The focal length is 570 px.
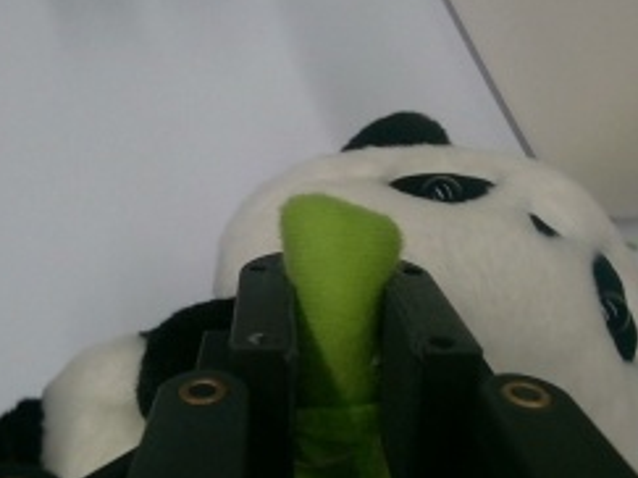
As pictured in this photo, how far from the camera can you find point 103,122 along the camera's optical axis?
11.06 inches

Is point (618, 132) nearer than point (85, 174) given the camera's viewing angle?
Yes

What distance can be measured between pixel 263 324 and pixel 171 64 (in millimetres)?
249

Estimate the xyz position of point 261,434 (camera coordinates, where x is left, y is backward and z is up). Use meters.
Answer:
(0.008, -0.079, -0.027)

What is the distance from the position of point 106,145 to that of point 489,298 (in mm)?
217

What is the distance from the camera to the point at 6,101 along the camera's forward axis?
0.286 metres

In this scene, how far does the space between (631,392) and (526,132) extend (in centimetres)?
16.9

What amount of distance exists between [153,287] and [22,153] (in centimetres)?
10.3

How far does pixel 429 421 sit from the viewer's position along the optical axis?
0.257 feet

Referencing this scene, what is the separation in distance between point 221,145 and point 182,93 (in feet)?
0.130

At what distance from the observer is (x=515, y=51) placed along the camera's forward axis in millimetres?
273

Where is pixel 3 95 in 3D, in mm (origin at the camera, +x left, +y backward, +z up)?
(165, -287, 75)

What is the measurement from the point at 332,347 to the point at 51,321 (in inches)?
7.19

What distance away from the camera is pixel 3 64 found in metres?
0.296

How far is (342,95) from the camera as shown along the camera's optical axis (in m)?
0.292

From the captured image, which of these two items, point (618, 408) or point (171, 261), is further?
point (171, 261)

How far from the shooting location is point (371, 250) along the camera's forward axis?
10.1cm

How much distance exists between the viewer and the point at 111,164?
270 mm

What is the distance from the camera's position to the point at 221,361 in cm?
8.8

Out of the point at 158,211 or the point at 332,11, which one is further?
the point at 332,11

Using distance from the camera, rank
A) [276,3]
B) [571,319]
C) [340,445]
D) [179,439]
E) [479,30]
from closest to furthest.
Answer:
1. [179,439]
2. [340,445]
3. [571,319]
4. [479,30]
5. [276,3]

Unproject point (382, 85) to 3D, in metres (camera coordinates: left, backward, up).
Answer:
(-0.031, -0.297, 0.078)

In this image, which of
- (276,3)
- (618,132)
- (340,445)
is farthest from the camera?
(276,3)
